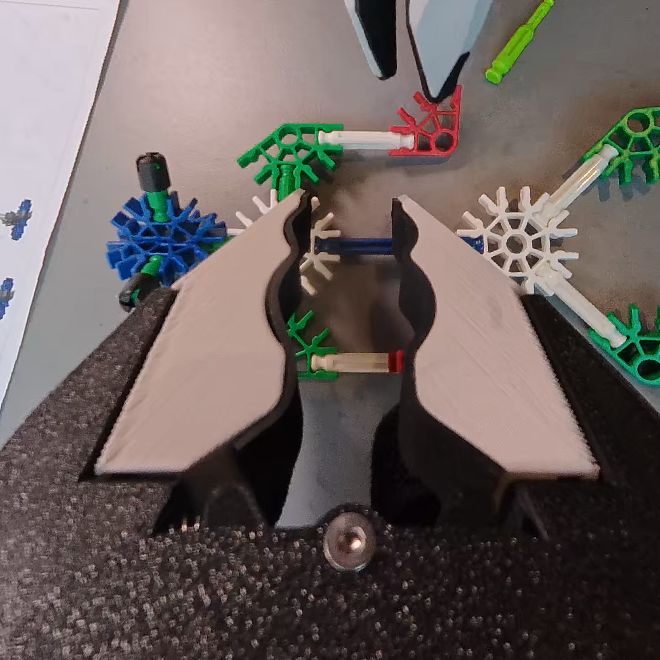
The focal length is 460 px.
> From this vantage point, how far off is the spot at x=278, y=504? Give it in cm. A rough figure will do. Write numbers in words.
Sixteen centimetres.
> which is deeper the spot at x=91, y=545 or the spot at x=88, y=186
The spot at x=88, y=186.
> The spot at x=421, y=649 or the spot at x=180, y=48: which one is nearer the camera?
The spot at x=421, y=649.
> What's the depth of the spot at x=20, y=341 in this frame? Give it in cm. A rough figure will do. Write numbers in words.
Eighteen centimetres.
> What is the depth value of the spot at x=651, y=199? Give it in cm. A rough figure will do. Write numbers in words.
Fourteen centimetres.
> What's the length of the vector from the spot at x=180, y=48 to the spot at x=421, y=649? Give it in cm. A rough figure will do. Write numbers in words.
Twenty centimetres.
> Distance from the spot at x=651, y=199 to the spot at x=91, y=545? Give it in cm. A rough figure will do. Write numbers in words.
Seventeen centimetres.
